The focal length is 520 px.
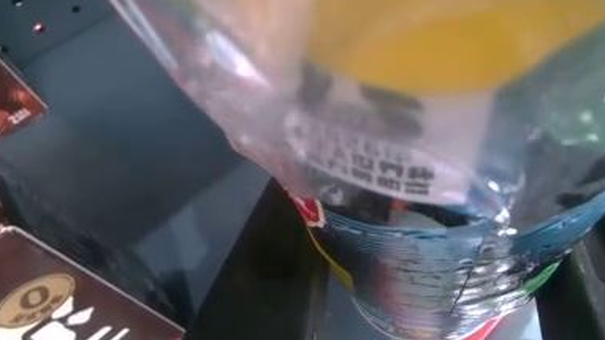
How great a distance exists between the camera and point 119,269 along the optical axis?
0.189 m

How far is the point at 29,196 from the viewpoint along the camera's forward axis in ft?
0.498

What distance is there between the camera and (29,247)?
0.129 metres

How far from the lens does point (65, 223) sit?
0.166 m

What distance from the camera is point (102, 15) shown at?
1.186ft

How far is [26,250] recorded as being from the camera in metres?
0.129

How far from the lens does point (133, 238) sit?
27.1cm
